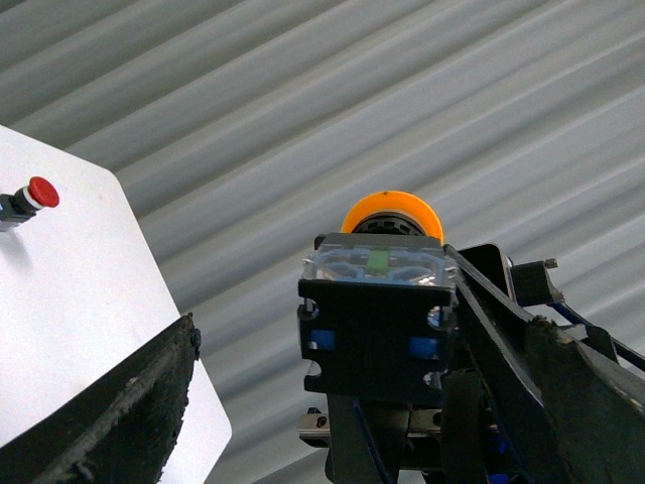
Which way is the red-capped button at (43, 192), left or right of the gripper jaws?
The red-capped button at (43, 192)? left.
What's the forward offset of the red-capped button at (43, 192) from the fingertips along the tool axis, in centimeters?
I'd say 29.7 cm.
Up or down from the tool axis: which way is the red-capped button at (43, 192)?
Move down.
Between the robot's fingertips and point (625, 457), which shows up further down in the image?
In the image, point (625, 457) appears further down.
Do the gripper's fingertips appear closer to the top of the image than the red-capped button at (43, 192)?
No.
